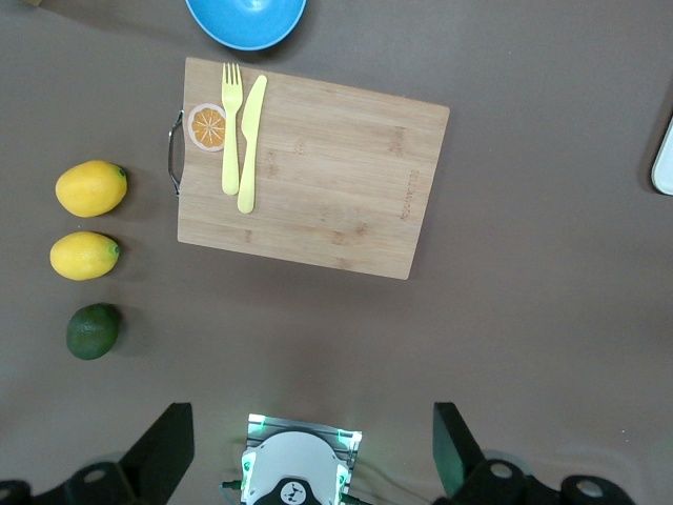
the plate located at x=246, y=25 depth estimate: 46 cm
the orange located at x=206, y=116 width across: 5 cm
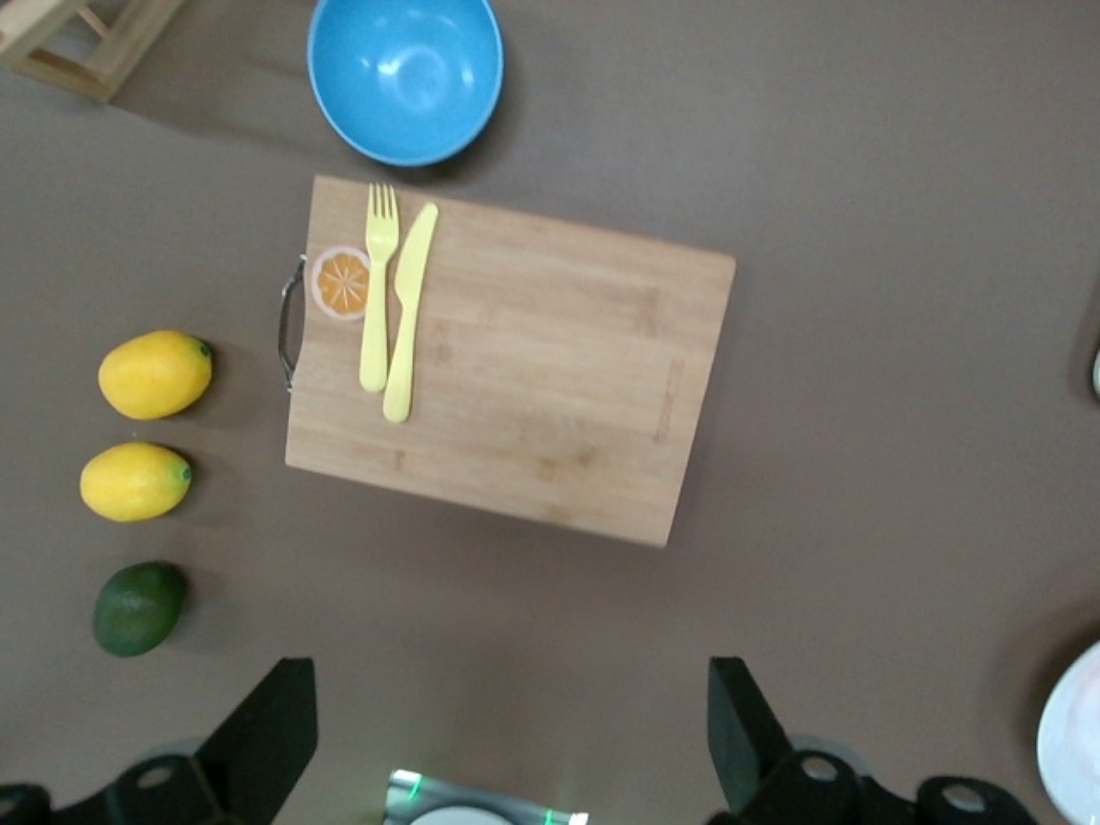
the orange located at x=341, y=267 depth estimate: 51 cm
